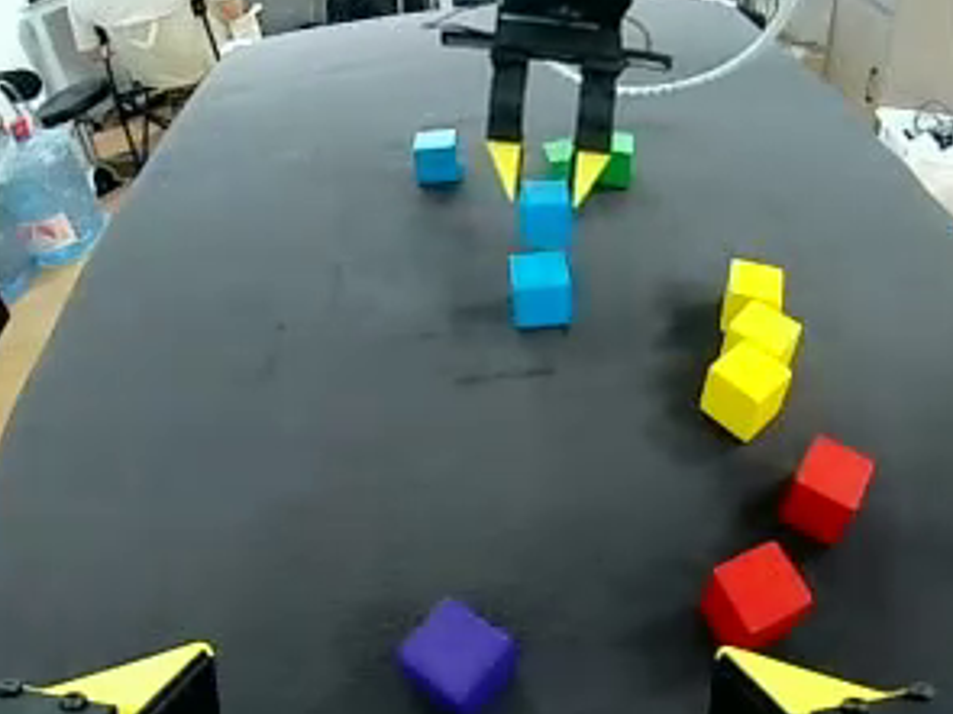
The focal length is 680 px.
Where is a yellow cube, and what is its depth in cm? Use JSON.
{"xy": [747, 386], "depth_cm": 29.3}
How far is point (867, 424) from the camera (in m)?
0.306
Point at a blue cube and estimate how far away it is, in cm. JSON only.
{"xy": [541, 279], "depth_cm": 35.5}
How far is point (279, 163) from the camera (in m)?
0.541
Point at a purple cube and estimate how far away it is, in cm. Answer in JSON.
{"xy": [453, 654], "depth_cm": 22.8}
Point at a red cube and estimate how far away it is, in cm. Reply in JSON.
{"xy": [757, 596], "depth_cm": 22.7}
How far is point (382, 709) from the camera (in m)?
0.244
